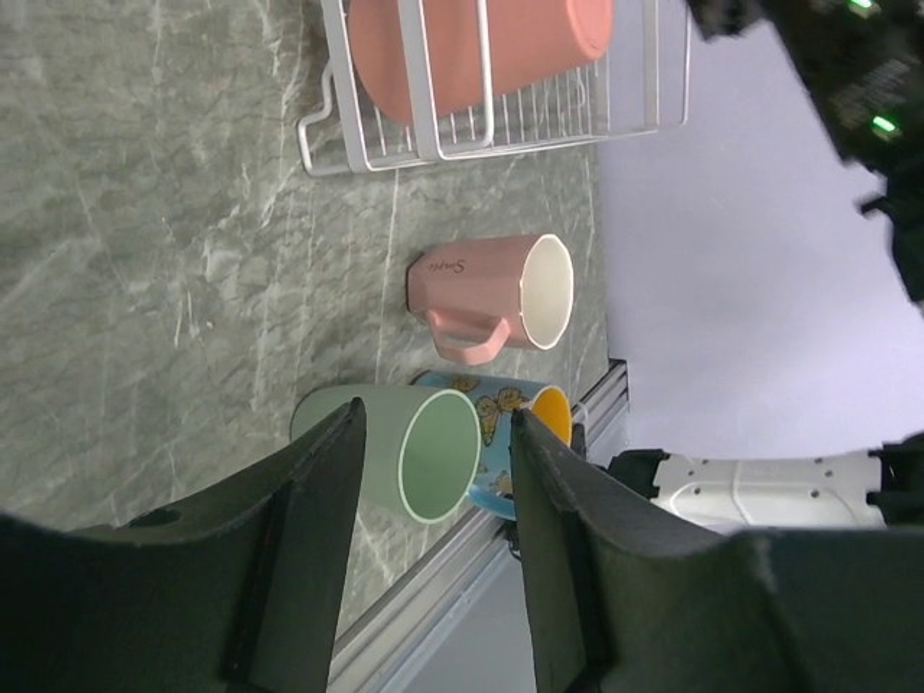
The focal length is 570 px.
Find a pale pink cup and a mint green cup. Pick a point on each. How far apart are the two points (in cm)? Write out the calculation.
Pale pink cup: pixel (493, 295), depth ≈ 38.4 cm
Mint green cup: pixel (422, 462), depth ≈ 36.0 cm
Offset across the image ≈ 11.8 cm
Depth offset = 38.4 − 36.0 = 2.4 cm
Distance = √(offset across the image² + depth offset²) = √(11.8² + 2.4²) = 12.0 cm
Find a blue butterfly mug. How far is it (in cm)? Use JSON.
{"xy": [495, 397], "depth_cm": 40.8}
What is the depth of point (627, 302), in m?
0.856
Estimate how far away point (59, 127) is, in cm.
24.7
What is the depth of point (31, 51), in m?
0.237
